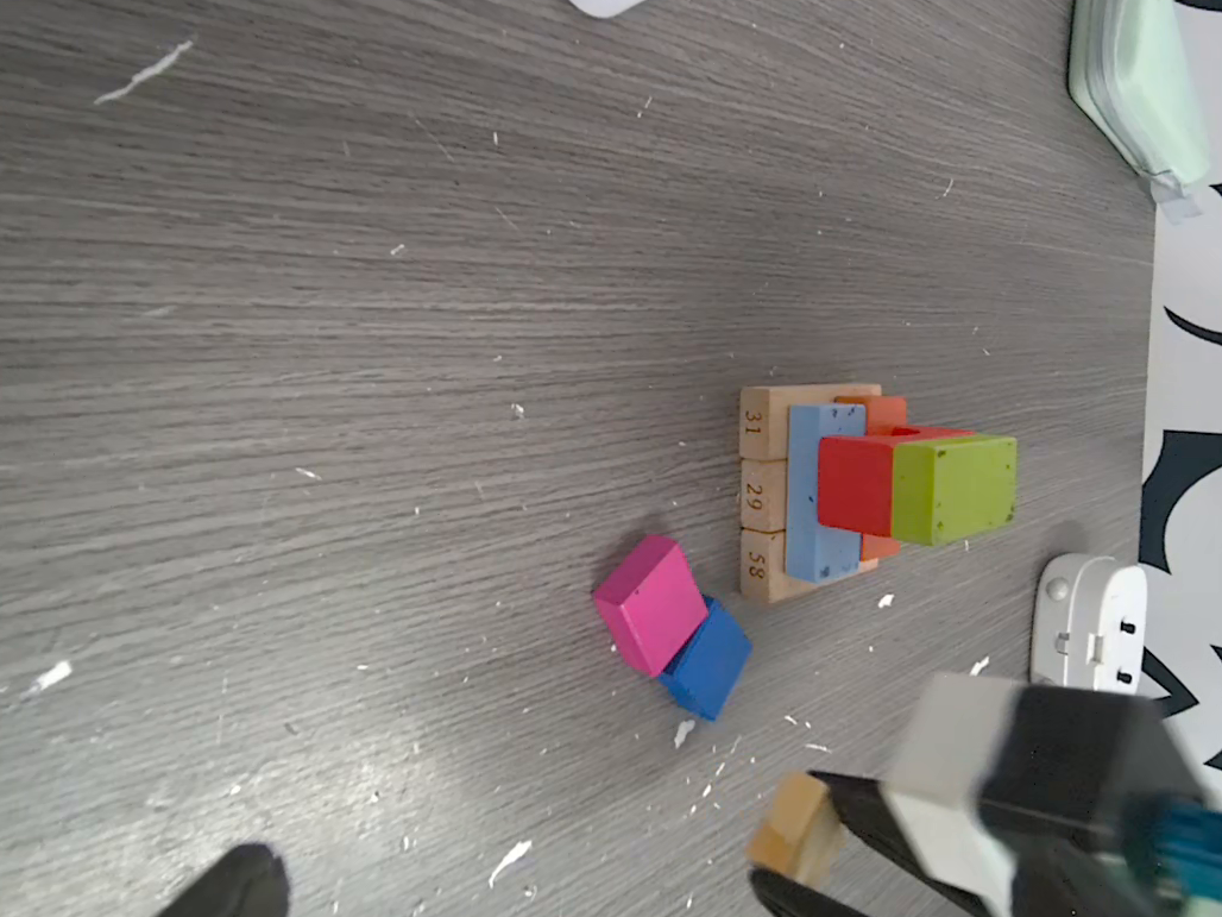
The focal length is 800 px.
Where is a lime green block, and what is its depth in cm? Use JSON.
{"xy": [956, 475], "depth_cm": 26.0}
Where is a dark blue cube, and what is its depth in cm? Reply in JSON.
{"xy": [701, 672], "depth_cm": 27.0}
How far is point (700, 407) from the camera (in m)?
0.284
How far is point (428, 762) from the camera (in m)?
0.218
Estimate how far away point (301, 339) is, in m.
0.189
